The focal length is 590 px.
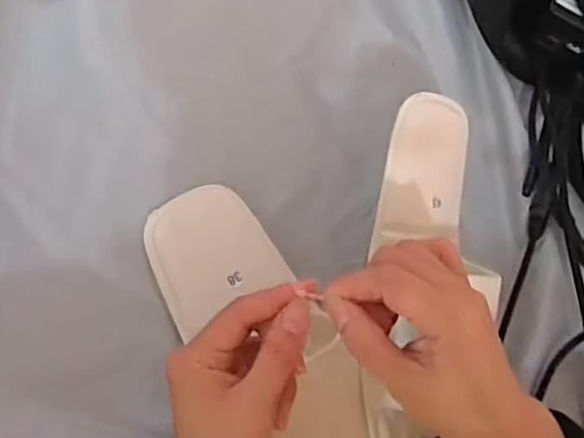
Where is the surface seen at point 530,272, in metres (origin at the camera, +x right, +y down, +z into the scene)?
(0.170, 0.035, 0.460)

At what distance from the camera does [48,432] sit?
0.41 m

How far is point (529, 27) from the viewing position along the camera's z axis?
0.47 metres

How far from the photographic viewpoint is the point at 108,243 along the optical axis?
0.43 metres

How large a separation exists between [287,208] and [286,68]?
0.375 ft

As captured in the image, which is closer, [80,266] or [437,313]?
[437,313]

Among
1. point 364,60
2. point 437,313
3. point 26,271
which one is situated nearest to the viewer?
point 437,313

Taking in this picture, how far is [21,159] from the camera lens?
431 mm

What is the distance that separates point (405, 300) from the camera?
30.5 centimetres

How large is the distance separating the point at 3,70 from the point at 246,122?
0.20 m

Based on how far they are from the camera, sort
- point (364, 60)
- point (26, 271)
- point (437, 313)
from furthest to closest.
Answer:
point (364, 60), point (26, 271), point (437, 313)

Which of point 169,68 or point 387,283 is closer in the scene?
point 387,283

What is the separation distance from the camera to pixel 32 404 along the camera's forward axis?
406 millimetres

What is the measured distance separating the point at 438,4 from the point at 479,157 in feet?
0.44

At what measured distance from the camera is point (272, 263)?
0.43 meters

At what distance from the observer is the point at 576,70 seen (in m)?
0.48

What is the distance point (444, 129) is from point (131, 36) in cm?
24.9

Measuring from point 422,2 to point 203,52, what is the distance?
0.19m

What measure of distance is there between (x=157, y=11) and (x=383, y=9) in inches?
7.45

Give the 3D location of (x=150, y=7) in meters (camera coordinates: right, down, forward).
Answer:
(-0.116, -0.173, 0.457)

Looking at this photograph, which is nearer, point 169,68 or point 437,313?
point 437,313

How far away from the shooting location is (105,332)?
1.406 ft

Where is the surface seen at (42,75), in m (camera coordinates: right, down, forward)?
(-0.198, -0.114, 0.441)
